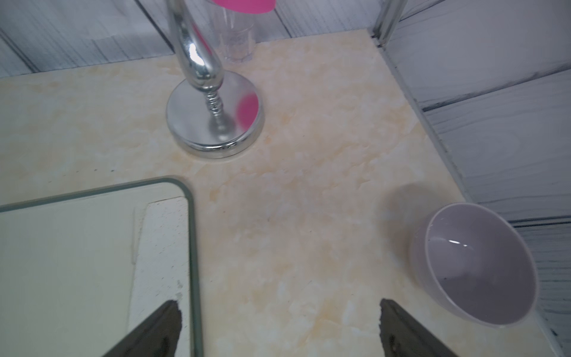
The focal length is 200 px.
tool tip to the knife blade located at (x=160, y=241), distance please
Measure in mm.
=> 211 millimeters
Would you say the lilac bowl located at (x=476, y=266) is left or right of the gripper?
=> right
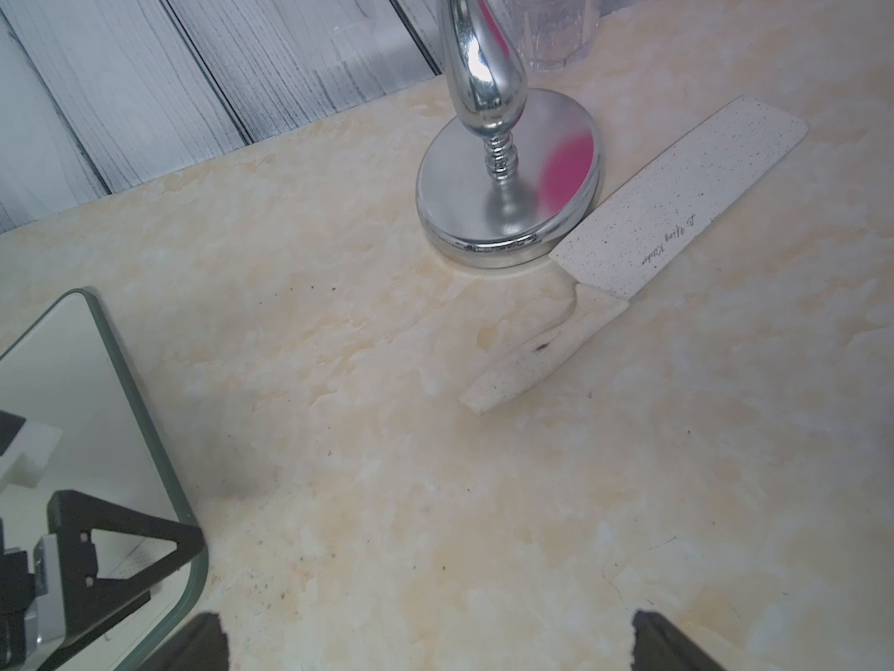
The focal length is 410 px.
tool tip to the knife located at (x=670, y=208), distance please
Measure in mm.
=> 296 millimeters
